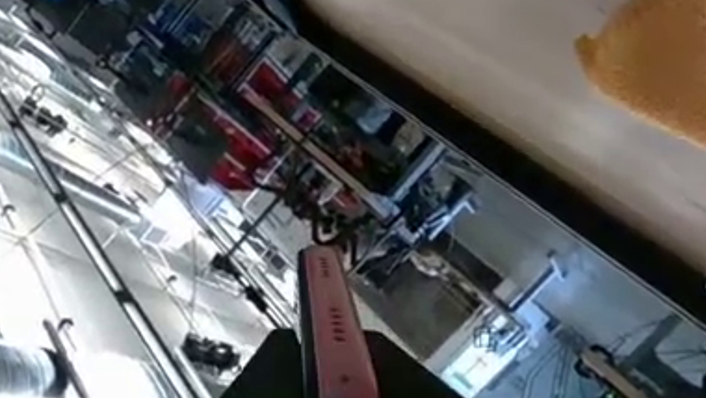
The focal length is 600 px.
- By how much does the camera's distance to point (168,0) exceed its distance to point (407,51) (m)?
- about 3.89 m
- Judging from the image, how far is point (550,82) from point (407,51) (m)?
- about 0.15 m
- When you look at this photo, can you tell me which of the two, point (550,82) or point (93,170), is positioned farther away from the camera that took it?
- point (93,170)
